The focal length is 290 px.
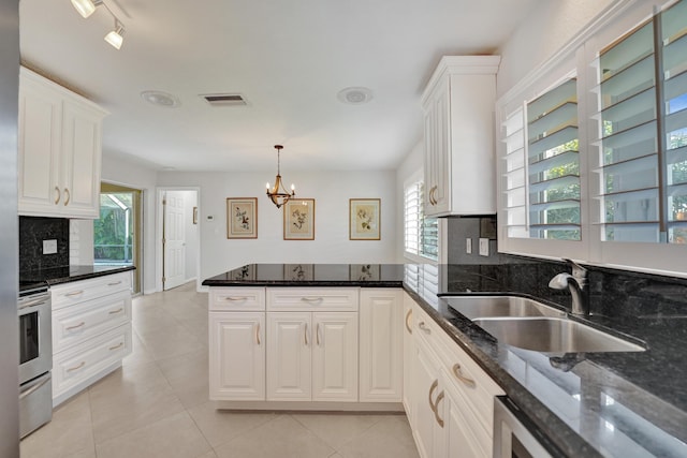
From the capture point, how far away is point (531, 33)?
157cm

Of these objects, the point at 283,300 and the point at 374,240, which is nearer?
the point at 283,300

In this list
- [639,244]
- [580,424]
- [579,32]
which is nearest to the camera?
[580,424]

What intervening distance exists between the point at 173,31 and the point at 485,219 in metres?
2.34

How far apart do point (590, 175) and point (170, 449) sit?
250cm

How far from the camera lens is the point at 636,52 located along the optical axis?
94cm

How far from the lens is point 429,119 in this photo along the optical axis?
2.20 metres

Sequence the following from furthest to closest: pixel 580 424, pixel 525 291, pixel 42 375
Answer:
pixel 42 375 > pixel 525 291 > pixel 580 424

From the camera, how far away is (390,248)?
19.0 ft

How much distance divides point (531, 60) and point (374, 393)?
2.18 meters

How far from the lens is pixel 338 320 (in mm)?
1919

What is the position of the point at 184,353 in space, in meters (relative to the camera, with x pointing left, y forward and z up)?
(1.62, 2.96, -1.27)

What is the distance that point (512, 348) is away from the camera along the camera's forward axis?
0.86 meters

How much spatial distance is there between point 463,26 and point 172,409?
3112mm

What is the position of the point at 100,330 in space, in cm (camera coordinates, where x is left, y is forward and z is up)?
(199, 239, -84)

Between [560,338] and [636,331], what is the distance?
261 mm

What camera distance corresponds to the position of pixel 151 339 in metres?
3.35

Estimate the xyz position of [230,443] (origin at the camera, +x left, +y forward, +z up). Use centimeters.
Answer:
(67, 172, -127)

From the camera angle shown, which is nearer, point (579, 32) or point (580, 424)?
point (580, 424)

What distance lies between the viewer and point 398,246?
5578 millimetres

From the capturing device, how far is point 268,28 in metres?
1.69

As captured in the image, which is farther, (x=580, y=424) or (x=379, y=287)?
(x=379, y=287)

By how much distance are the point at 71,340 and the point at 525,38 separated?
359 centimetres
